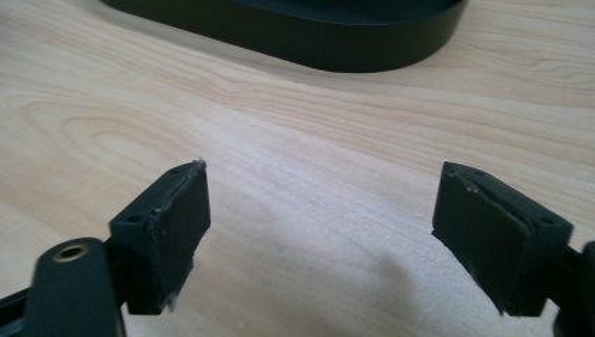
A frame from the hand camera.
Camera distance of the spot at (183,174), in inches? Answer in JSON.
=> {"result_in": 3.4}
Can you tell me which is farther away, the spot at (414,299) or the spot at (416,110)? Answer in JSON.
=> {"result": "spot at (416,110)"}
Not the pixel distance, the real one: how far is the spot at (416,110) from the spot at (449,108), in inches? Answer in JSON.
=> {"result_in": 0.7}
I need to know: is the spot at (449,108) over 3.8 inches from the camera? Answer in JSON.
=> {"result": true}
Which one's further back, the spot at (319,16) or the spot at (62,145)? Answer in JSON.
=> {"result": "spot at (319,16)"}
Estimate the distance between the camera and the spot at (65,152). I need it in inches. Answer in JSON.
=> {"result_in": 5.9}
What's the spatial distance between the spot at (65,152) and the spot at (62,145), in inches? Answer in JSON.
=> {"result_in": 0.2}
